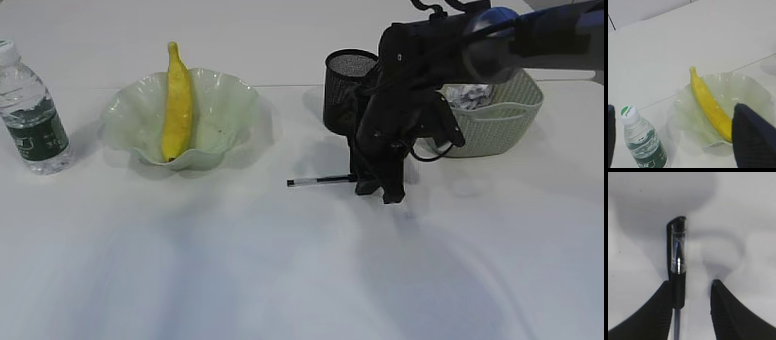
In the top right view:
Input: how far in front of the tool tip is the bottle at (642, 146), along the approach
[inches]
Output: 9.5 in
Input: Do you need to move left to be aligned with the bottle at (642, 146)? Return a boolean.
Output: true
